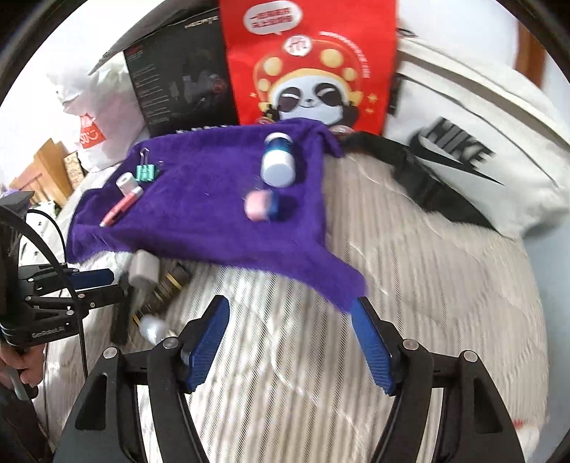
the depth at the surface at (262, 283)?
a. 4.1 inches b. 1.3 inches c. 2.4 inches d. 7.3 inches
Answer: d. 7.3 inches
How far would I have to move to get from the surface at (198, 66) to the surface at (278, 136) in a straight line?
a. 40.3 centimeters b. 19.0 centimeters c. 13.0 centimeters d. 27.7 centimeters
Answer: b. 19.0 centimeters
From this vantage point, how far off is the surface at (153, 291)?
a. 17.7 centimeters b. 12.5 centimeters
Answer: a. 17.7 centimeters
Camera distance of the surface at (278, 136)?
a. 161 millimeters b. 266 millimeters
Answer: b. 266 millimeters
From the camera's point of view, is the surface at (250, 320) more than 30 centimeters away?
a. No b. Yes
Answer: a. No
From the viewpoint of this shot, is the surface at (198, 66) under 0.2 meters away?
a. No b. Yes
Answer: a. No
